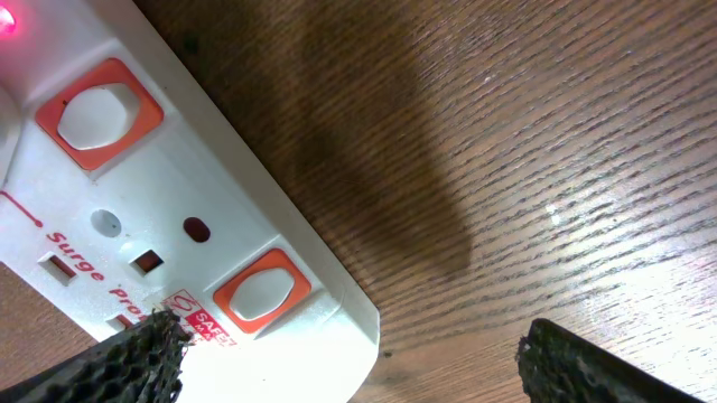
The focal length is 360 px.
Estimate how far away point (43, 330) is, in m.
0.139
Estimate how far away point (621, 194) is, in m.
0.100
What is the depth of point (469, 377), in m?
0.134
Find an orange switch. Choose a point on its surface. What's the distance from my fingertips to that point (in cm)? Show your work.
Where the fingertips would meet: pixel (354, 333), depth ~ 9.5 cm
Orange switch: pixel (103, 112), depth ~ 7.5 cm
Ahead = object depth - fingertip depth = 7.5 - 9.5 = -2.0 cm
Right of the fingertips ~ -5.2 cm
Down from the fingertips ~ -5.3 cm
Distance = sqrt(ahead**2 + right**2 + down**2) = sqrt((-2.0)**2 + (-5.2)**2 + (-5.3)**2) = 7.7 cm
